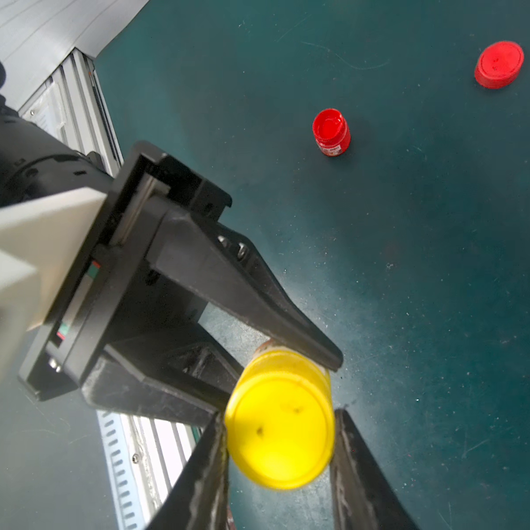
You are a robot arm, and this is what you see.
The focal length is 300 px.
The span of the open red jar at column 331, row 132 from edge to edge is 33 millimetres.
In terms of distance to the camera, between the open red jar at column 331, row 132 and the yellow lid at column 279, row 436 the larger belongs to the open red jar.
